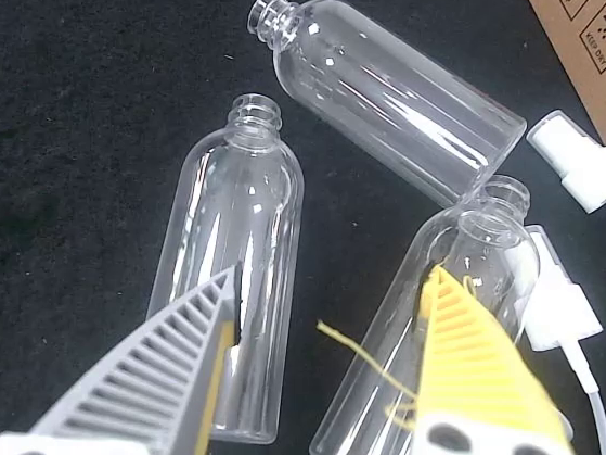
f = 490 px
What is the distance between the spray tops at (583, 160) and the bottles at (265, 286), measured point to point?
Answer:
14.2 centimeters.
What is the distance between point (172, 89) and point (323, 90), measured point to point?
Answer:
6.8 centimeters.
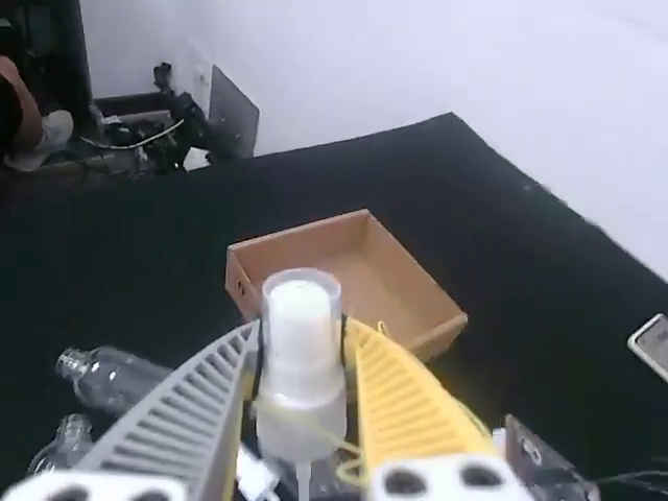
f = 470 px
What is the distance between point (415, 240) and the box at (296, 237), measured point to point?
Answer:
16.0 centimeters.
What is the distance between point (437, 287) and point (239, 124), measured point to point?
Answer:
106.5 centimeters.
